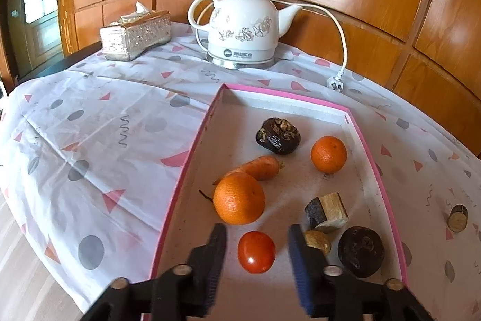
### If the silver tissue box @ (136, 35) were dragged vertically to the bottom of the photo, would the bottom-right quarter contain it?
no

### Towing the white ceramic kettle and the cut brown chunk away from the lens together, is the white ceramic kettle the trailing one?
no

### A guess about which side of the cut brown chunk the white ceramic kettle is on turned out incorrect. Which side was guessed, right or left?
right

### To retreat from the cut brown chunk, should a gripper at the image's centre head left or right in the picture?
left

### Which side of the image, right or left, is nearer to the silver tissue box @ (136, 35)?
left

